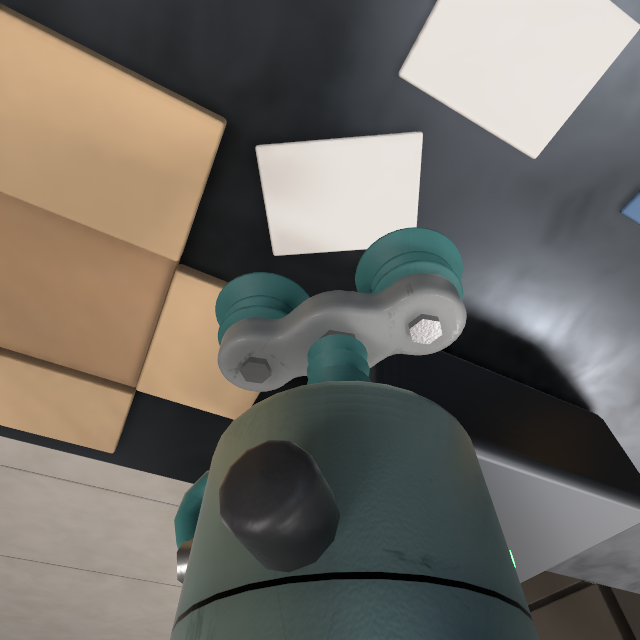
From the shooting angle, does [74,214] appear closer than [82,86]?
No

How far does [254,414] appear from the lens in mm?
70

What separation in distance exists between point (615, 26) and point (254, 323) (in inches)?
7.54

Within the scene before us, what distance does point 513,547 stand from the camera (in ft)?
0.948

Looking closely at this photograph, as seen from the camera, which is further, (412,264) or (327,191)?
(327,191)

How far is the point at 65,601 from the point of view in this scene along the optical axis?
2.840 meters

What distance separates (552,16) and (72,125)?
8.18 inches

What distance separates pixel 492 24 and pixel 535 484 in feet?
0.763

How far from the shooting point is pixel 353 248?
0.758 ft

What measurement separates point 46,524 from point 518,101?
2.763m

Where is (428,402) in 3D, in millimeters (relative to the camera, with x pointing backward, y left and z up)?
(-70, -18, -14)

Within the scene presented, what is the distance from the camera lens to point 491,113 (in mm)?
189

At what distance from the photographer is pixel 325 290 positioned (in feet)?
0.827

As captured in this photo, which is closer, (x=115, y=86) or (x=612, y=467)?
(x=115, y=86)

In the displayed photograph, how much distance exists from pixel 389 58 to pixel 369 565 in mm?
194

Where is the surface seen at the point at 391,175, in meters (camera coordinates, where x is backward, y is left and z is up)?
(-0.206, -0.036, 0.072)

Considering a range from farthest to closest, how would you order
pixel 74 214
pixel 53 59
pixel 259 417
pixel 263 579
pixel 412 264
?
pixel 74 214
pixel 53 59
pixel 412 264
pixel 259 417
pixel 263 579

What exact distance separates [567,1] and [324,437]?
0.663 ft

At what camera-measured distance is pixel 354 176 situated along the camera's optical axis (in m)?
0.206

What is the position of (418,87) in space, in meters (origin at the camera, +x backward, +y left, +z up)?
(-0.183, -0.043, 0.103)

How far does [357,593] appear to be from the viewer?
0.044 meters

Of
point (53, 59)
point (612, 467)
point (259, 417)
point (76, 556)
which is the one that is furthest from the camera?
point (76, 556)

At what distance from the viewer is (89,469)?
186.3 centimetres
